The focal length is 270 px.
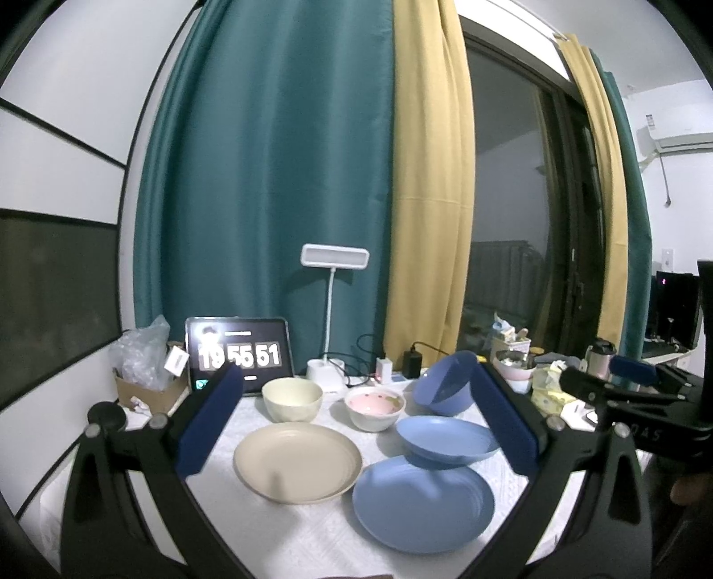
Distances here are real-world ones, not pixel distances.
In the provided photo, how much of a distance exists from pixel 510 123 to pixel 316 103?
44.34 inches

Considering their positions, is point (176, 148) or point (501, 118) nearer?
point (176, 148)

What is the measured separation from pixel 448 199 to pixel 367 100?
0.358 metres

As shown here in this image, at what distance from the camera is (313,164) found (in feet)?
2.039

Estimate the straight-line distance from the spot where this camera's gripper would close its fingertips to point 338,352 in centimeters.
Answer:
58.5

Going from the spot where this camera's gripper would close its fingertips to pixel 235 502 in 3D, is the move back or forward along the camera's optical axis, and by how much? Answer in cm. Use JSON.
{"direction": "forward", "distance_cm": 12.5}

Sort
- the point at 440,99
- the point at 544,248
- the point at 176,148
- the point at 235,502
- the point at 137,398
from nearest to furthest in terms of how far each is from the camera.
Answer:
the point at 235,502 < the point at 137,398 < the point at 176,148 < the point at 440,99 < the point at 544,248

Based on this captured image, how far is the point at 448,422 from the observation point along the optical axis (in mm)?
479

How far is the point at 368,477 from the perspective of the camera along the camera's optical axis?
324 mm

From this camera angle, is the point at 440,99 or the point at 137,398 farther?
the point at 440,99

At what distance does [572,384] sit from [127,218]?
0.776 meters

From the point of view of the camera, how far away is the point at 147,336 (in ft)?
1.368

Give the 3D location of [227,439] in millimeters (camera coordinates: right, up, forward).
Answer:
(-225, -268, 392)

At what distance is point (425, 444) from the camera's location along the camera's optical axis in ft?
1.406

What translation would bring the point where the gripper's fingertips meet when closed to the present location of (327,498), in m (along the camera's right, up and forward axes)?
(-0.036, -0.246, 0.154)

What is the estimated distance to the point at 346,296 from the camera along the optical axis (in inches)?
27.09

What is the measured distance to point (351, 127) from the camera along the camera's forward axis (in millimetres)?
632

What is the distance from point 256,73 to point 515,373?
3.316ft

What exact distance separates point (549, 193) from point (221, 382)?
5.539 feet

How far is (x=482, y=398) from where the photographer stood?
3.76 inches

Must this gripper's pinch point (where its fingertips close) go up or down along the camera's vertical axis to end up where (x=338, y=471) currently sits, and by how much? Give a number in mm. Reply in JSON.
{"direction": "down", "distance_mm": 251}

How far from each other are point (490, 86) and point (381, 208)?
3.675ft

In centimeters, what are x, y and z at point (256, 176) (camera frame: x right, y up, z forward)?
(-24.2, 27.7, 61.1)

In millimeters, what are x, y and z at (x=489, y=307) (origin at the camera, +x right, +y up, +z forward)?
(613, -91, 1134)

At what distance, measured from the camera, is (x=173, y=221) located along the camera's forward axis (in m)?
0.549

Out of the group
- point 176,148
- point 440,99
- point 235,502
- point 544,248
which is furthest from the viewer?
point 544,248

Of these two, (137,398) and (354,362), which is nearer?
(137,398)
